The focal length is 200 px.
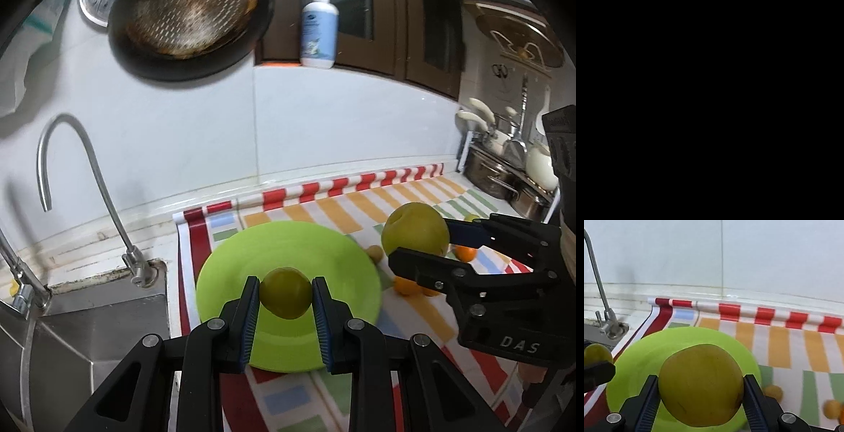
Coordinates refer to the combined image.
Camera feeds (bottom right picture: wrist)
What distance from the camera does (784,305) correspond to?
0.384 meters

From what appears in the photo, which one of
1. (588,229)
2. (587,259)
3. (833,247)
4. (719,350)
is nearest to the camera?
(719,350)

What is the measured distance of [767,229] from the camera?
0.314 meters

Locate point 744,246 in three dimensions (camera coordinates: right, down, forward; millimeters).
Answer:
(56, -142, 341)

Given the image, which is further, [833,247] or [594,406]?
[833,247]

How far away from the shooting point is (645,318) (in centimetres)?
43.0

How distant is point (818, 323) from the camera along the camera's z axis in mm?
370

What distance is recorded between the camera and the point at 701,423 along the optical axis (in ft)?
0.325

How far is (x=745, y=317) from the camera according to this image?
405mm

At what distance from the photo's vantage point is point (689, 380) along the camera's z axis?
9.6cm

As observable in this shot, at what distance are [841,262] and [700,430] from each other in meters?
0.363

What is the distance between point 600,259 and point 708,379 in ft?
1.501

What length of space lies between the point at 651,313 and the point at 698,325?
0.120 m

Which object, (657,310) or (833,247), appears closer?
(833,247)

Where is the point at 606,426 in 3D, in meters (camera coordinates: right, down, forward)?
(-0.042, 0.040, 0.064)

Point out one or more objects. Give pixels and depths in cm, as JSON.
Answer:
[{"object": "larger yellow-green fruit", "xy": [701, 389], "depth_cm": 9.5}]

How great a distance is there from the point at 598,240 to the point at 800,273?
441mm

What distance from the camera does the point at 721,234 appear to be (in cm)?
33.7
